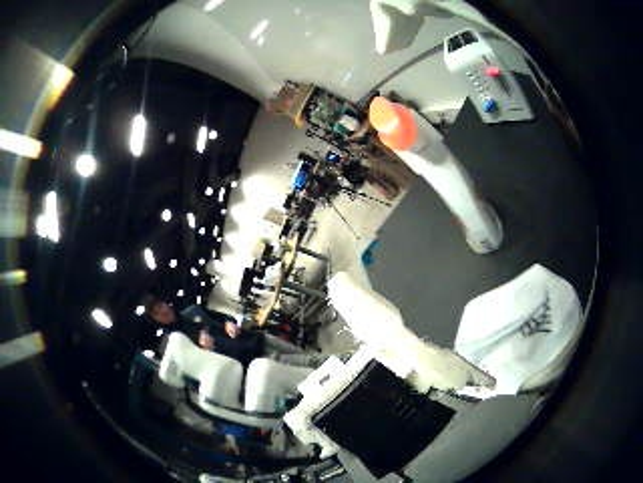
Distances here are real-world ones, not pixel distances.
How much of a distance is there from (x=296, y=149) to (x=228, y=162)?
250.2cm

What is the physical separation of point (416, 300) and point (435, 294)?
0.144ft

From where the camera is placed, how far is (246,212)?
5.900m

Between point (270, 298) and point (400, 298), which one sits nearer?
point (400, 298)

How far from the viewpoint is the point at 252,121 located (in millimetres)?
4574

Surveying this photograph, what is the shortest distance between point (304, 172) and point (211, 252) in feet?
17.606

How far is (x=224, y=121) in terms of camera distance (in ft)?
10.690

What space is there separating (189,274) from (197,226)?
78.58 inches

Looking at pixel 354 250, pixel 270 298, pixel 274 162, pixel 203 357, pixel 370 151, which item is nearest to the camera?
pixel 203 357

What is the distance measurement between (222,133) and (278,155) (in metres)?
2.121

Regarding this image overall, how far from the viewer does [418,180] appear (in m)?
0.389

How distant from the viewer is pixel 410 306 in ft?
0.912

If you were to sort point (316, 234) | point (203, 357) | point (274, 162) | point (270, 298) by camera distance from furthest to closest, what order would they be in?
point (274, 162)
point (316, 234)
point (270, 298)
point (203, 357)

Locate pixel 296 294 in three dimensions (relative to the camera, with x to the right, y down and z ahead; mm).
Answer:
(-544, 1307, 3362)

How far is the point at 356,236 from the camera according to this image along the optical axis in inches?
86.19

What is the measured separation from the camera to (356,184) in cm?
261.2

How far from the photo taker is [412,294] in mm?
287

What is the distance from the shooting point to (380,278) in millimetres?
402

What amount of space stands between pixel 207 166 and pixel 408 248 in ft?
17.549

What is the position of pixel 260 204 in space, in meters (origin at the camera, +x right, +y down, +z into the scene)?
(-2.383, -1.349, 5.751)

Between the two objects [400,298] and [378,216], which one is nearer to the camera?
[400,298]

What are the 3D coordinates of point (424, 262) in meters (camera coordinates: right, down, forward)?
(0.230, 0.054, 0.291)
